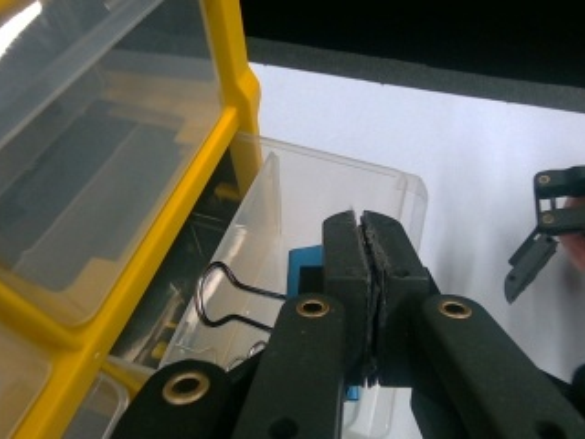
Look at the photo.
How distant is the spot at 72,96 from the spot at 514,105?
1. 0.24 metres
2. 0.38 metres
2
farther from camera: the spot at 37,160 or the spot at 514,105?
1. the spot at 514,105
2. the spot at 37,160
1
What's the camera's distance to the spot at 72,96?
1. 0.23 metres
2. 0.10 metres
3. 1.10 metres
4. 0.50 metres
2
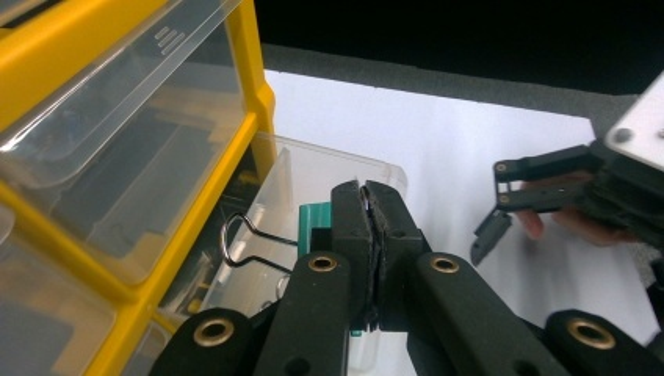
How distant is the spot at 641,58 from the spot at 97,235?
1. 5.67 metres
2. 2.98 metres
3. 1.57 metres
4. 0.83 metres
3
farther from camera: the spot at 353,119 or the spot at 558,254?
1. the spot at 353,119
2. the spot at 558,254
1
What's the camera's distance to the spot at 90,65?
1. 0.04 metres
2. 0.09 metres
2
